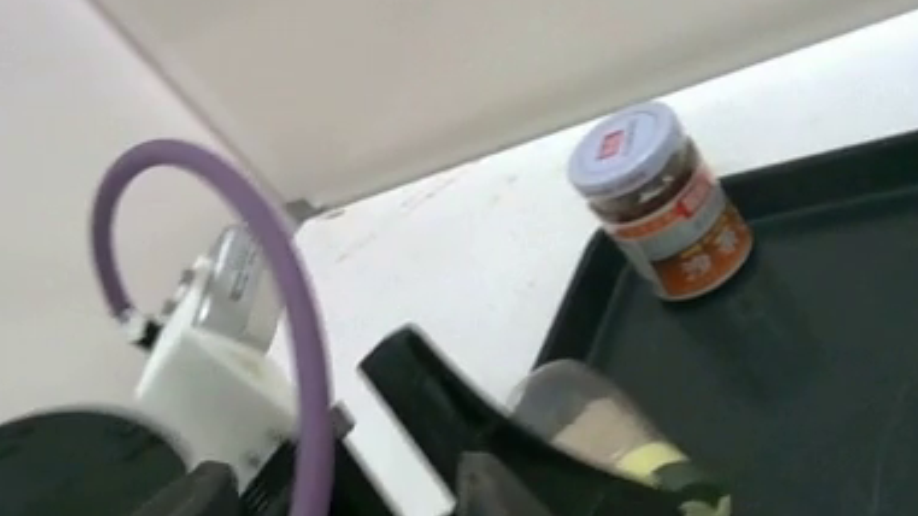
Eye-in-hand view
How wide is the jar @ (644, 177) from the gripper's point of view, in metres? 0.057 m
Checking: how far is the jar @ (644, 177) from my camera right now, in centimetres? 46.8 cm
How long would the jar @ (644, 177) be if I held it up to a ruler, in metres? 0.106 m
